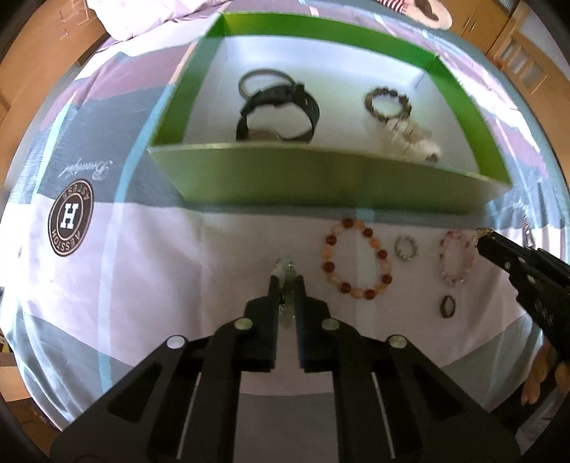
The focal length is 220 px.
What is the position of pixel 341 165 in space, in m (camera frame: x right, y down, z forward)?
(0.030, -0.032, 0.110)

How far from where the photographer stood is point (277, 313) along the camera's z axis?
8.7cm

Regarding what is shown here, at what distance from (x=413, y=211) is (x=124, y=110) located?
0.338 m

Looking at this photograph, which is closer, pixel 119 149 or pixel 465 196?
pixel 465 196

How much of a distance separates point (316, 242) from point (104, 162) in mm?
225

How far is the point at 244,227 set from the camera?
15.8 centimetres

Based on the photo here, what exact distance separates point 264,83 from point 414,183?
0.612ft

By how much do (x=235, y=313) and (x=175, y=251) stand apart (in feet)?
0.207

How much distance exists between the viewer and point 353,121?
0.199m

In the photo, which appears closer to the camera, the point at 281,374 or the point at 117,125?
the point at 281,374

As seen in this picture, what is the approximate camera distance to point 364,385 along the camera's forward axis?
47 millimetres

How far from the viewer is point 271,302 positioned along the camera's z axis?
0.306ft

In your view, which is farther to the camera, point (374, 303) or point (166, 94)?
point (166, 94)

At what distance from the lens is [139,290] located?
0.445 feet

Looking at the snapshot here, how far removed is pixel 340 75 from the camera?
22.3 cm

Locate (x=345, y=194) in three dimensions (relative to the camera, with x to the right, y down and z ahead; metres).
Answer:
(0.042, -0.022, 0.145)

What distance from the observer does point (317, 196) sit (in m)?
0.149
